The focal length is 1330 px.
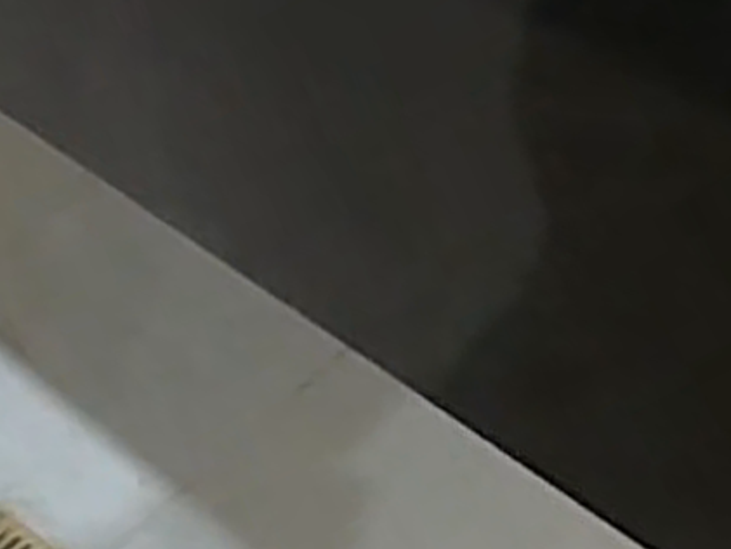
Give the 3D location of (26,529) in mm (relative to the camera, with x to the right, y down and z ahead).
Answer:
(-264, 199, 1022)

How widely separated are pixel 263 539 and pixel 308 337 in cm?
17.9

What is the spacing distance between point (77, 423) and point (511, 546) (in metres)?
0.37

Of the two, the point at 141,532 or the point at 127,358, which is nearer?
the point at 141,532

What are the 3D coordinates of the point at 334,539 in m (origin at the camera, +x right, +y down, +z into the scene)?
(-0.025, 0.208, 1.047)

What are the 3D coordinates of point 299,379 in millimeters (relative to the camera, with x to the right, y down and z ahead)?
(-56, 89, 1127)

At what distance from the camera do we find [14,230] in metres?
1.27

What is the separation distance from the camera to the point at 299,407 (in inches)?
43.80

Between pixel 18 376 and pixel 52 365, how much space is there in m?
0.03

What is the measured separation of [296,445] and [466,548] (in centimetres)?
16.6

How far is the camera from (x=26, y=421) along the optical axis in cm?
110.2

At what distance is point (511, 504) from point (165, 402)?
12.21 inches

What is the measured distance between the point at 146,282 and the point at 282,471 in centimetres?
23.5

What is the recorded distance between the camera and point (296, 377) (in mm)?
1126

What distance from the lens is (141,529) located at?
1036mm

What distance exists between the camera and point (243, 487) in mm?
1078

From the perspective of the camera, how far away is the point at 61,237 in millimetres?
1272

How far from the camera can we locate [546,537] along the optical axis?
3.273 ft

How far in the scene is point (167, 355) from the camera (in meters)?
1.15
